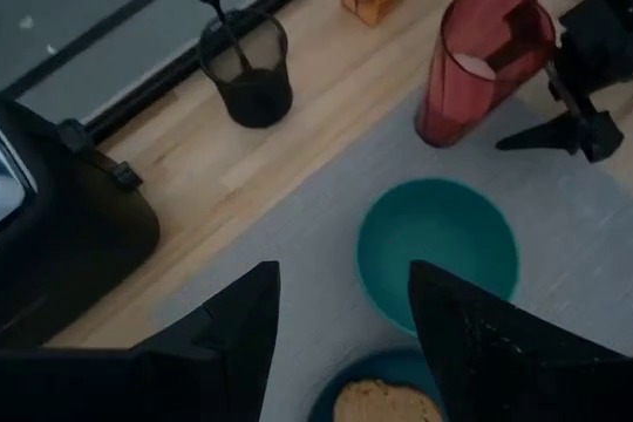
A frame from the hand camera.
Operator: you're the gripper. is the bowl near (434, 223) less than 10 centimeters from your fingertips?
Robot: Nope.
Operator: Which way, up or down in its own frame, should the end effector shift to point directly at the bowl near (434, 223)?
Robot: Down.
